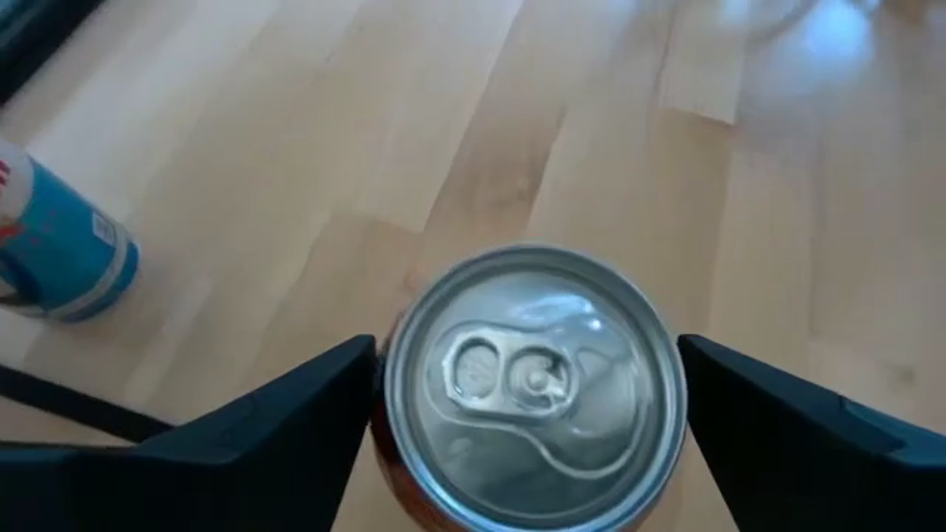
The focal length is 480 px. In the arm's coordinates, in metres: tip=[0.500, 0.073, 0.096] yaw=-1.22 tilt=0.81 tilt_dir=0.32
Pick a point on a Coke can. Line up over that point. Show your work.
Coke can: at (529, 423)
Going straight down, the gripper lands at: (521, 354)
Offset right in the image ≈ -0.001 m
Offset up in the image ≈ -0.018 m
Image right, in the arm's axes = (cos(yaw), sin(yaw)) = (cos(-1.22), sin(-1.22)) = (0.344, -0.939)
Image up, in the arm's axes = (-sin(yaw), cos(yaw)) = (0.939, 0.344)
Move = offset right × image right + offset up × image up = -0.001 × (0.344, -0.939) + (-0.018) × (0.939, 0.344) = (-0.017, -0.005) m
New position = tip + move = (0.500, 0.073) + (-0.017, -0.005) = (0.483, 0.068) m
Length of the move = √((-0.017)² + (-0.005)²) = 0.018 m
Lined up already (within 0.02 m)? 0.018 < 0.02, so yes
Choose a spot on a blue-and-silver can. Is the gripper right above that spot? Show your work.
Blue-and-silver can: at (67, 246)
Going straight down, the gripper lands at: (521, 354)
Offset right in the image ≈ -0.166 m
Offset up in the image ≈ 0.058 m
Image right, in the arm's axes = (cos(yaw), sin(yaw)) = (cos(-1.22), sin(-1.22)) = (0.344, -0.939)
Image up, in the arm's axes = (-sin(yaw), cos(yaw)) = (0.939, 0.344)
Move = offset right × image right + offset up × image up = -0.166 × (0.344, -0.939) + 0.058 × (0.939, 0.344) = (-0.003, 0.176) m
New position = tip + move = (0.500, 0.073) + (-0.003, 0.176) = (0.497, 0.249) m
Length of the move = √((-0.003)² + 0.176²) = 0.176 m
Lined up (within 0.02 m)? 0.176 ≥ 0.02, so no
